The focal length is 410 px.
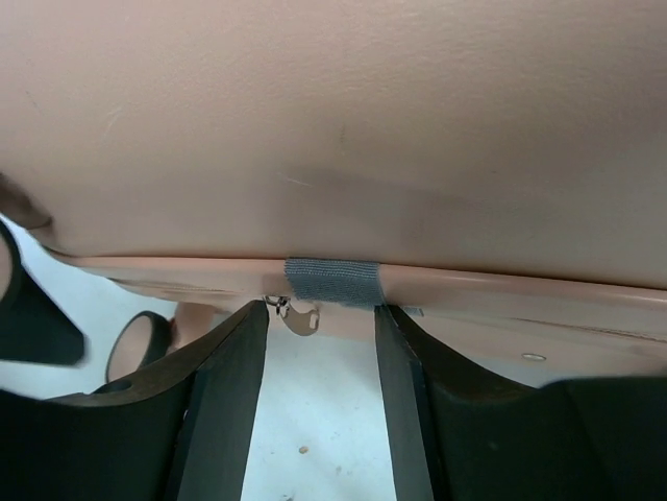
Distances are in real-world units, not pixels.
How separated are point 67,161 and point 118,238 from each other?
39 millimetres

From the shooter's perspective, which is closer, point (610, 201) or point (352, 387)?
point (610, 201)

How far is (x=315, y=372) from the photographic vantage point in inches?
10.31

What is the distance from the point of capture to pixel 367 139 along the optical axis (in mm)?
87

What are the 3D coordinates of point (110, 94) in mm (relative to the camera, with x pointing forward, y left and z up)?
(96, 53, 37)

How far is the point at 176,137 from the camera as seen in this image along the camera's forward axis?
10.2 centimetres

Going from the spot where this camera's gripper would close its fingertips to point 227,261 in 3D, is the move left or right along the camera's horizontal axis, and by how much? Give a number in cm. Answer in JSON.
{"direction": "left", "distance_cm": 3.3}

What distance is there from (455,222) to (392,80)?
0.041 meters

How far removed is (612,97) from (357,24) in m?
0.043

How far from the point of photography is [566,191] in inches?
3.32

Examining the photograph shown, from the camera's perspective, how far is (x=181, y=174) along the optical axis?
0.375ft

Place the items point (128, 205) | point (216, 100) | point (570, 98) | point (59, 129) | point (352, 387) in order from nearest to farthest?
point (570, 98) → point (216, 100) → point (59, 129) → point (128, 205) → point (352, 387)

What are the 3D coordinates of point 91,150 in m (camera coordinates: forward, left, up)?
(0.116, 0.070, 0.029)

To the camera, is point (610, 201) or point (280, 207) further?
point (280, 207)

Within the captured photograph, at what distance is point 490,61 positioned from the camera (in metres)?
0.067

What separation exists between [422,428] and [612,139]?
60 mm

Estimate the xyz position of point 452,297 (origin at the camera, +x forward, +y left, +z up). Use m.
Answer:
(0.122, -0.035, -0.013)

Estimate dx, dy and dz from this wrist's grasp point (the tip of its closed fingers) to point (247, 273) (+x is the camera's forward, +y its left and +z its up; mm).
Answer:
(-6, 25, 12)

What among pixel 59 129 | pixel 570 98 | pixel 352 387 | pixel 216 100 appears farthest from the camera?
pixel 352 387

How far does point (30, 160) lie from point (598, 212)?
15.9 cm

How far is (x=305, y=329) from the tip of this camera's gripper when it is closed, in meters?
0.032

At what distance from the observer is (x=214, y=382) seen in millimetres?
82

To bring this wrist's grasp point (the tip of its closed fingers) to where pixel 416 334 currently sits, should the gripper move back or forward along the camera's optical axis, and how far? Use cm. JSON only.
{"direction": "back", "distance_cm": 4.5}

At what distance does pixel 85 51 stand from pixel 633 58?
103 millimetres

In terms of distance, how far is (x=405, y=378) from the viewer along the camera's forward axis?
82mm

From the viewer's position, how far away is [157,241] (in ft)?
0.495

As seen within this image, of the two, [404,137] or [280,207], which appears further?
[280,207]
